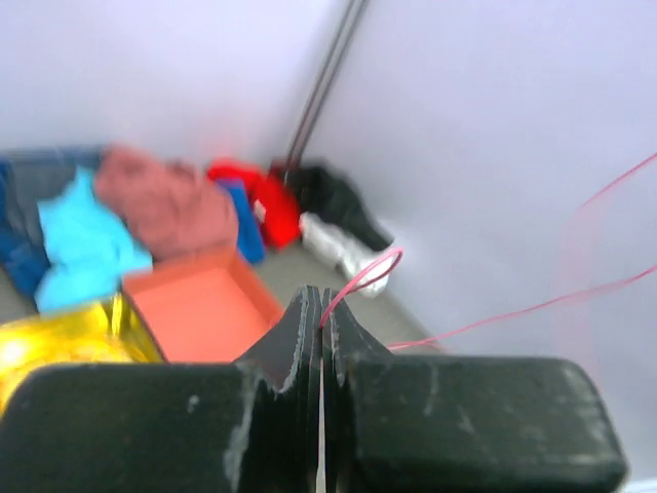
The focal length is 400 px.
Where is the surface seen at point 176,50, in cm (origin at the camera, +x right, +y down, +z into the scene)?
(-24.2, -31.3, 63.1)

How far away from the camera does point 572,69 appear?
57.6 cm

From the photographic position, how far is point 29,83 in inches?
21.03

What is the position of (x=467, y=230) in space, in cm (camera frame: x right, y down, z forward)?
(25.4, -3.4, 74.1)

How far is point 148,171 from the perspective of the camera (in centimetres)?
60.5

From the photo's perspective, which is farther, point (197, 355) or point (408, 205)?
point (408, 205)

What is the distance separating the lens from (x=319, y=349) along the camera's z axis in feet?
0.287

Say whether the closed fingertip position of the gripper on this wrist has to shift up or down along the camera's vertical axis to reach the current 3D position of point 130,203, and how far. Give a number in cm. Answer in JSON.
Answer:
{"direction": "up", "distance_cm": 8.1}

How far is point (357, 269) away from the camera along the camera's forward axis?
789mm

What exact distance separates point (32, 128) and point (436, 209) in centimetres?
67.3

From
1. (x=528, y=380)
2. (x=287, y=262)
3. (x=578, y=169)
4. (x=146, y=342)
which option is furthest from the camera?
(x=287, y=262)

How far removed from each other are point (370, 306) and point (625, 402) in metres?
0.436

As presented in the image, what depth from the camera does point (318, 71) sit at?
86.0 centimetres

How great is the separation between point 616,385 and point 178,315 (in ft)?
2.256

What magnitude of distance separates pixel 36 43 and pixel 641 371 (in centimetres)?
96.1

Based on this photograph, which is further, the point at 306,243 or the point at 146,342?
the point at 306,243

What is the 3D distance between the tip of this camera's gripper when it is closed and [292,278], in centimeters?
60.1

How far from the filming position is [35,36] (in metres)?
0.503

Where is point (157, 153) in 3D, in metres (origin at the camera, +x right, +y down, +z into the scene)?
(-0.319, -0.177, 0.746)

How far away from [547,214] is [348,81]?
0.474 meters

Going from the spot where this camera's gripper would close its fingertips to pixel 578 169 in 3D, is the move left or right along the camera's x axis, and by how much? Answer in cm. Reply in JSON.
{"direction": "right", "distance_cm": 37.7}

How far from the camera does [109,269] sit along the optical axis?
527 mm

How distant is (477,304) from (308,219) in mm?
361

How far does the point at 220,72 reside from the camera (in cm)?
71.0

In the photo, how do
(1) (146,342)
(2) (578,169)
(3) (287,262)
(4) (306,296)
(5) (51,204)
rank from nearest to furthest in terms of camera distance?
(4) (306,296)
(1) (146,342)
(5) (51,204)
(2) (578,169)
(3) (287,262)

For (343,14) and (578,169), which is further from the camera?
(343,14)

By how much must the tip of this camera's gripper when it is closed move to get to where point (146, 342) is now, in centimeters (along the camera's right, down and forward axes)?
(-22.8, 10.0, 35.7)
